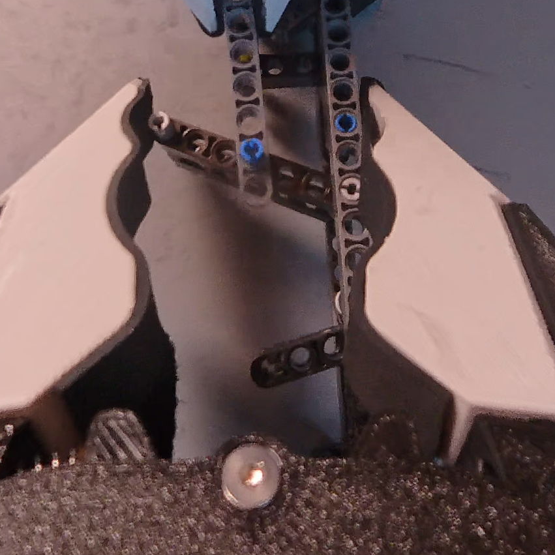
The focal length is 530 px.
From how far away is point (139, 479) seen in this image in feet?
0.19

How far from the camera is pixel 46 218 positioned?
8.9 cm

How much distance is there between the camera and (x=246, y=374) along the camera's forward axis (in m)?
0.18

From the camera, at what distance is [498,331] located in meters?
0.08

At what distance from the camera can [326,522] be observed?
0.185ft
